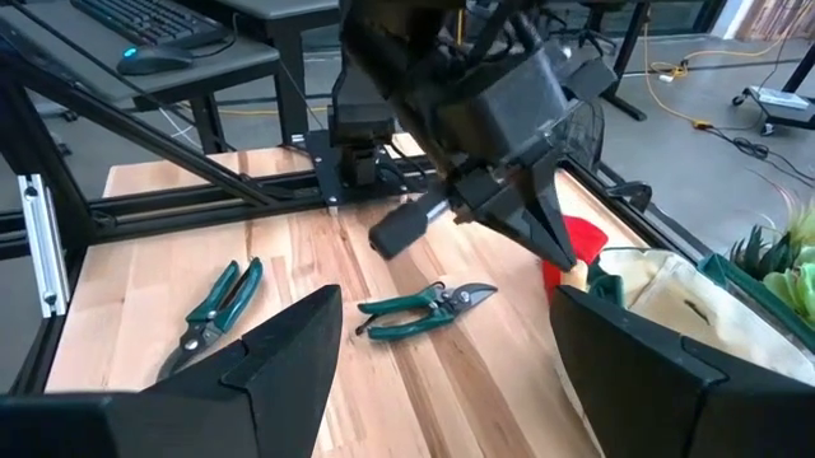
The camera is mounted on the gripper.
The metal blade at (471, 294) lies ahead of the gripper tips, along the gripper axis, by 34 cm.
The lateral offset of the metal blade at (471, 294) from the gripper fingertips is 6 cm right.
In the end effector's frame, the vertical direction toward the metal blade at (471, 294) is down.
